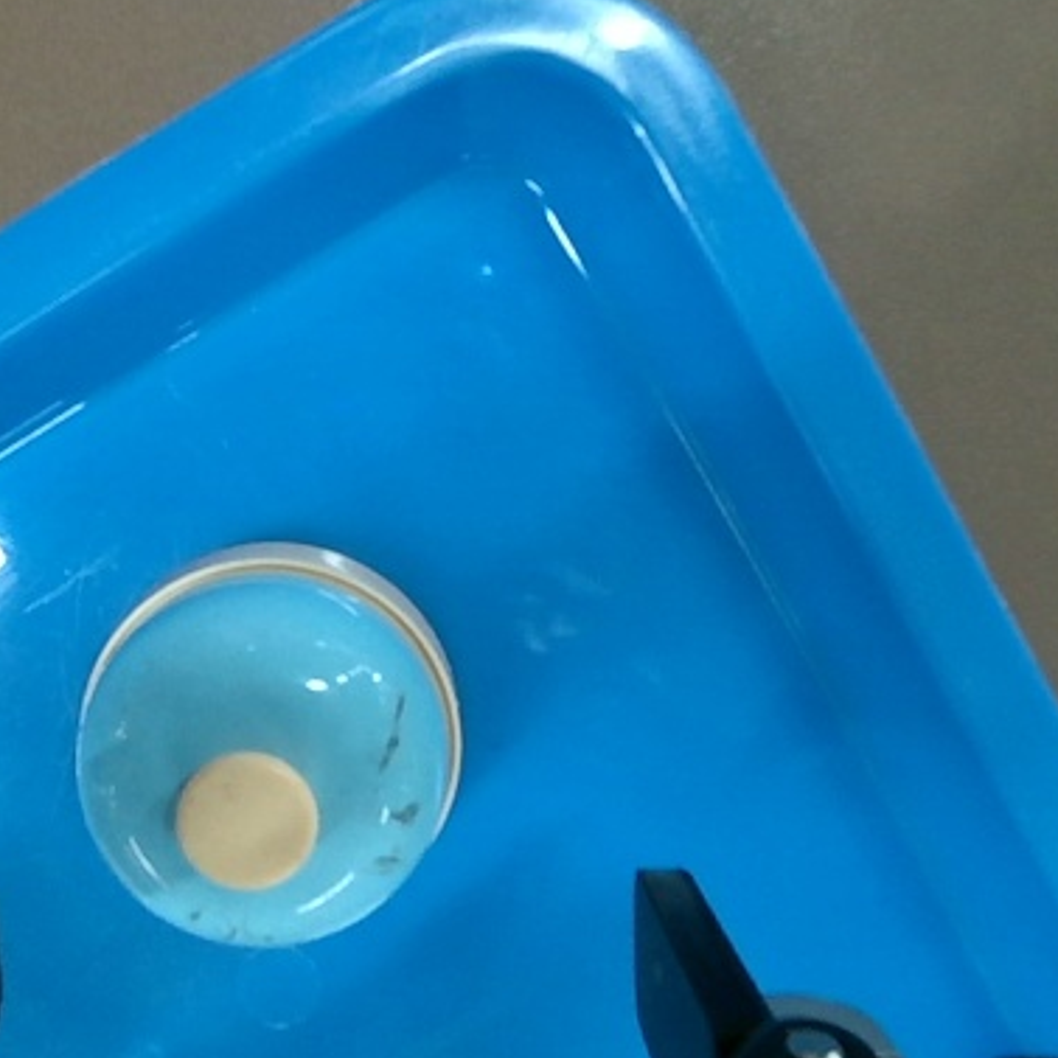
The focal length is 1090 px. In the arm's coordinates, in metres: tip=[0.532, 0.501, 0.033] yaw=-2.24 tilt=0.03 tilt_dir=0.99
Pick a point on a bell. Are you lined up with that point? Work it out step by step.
Bell: pixel (273, 742)
Spot straight below the gripper: (313, 893)
Error right in the picture ≈ -0.006 m
Error up in the picture ≈ 0.025 m
Picture right, in the arm's axes = (cos(yaw), sin(yaw)) = (cos(-2.24), sin(-2.24)) = (-0.620, -0.784)
Picture up, in the arm's axes = (-sin(yaw), cos(yaw)) = (0.784, -0.620)
Move = error right × picture right + error up × picture up = -0.006 × (-0.620, -0.784) + 0.025 × (0.784, -0.620) = (0.023, -0.011) m
Target = tip + move = (0.532, 0.501) + (0.023, -0.011) = (0.555, 0.490) m
Length of the move = √(0.023² + (-0.011)²) = 0.025 m
Lined up (within 0.02 m)? 0.025 ≥ 0.02, so no
